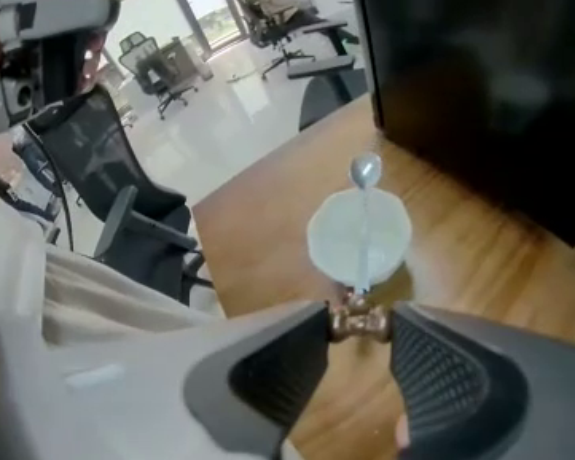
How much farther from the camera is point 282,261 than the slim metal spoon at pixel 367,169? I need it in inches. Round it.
approximately 8 in
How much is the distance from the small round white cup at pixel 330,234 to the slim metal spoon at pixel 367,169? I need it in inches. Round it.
approximately 5 in
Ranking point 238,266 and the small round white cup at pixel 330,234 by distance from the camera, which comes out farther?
point 238,266
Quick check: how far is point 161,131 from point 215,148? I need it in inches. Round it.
approximately 53 in
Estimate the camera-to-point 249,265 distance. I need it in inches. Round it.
approximately 15 in
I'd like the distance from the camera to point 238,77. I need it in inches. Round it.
approximately 114 in
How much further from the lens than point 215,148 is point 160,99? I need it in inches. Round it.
approximately 45 in
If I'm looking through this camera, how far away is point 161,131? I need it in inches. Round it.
approximately 116 in
